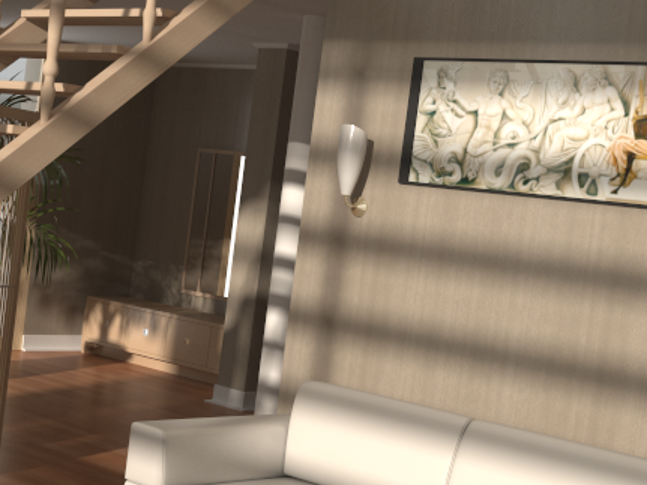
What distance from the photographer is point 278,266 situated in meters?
7.25

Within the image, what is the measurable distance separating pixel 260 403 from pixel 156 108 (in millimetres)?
4269

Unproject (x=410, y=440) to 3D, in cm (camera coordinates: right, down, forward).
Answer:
(29, 67, 454)

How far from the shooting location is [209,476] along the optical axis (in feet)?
14.9

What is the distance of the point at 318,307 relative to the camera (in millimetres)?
5432

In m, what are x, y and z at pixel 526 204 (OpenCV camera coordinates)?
(0.73, -0.13, 4.86)

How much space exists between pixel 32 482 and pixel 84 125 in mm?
2017

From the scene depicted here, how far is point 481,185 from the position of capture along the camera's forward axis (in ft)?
16.3

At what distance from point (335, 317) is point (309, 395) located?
58cm

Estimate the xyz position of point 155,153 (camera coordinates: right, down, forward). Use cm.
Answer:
(-139, -73, 1090)

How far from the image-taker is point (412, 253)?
5.16 meters

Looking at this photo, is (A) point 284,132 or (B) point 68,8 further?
(A) point 284,132

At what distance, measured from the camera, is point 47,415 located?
24.8 feet

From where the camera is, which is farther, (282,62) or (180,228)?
(180,228)

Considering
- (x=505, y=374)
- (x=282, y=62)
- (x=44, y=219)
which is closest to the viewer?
(x=505, y=374)

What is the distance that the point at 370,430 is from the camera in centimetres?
465

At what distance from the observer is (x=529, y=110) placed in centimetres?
486

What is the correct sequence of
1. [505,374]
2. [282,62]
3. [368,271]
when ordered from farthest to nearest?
1. [282,62]
2. [368,271]
3. [505,374]

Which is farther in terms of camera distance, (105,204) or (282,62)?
(105,204)

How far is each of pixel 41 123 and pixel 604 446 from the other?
86.9 inches

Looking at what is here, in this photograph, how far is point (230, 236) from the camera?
10.3m

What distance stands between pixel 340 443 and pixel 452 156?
1.17m

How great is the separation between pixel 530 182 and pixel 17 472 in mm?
2757
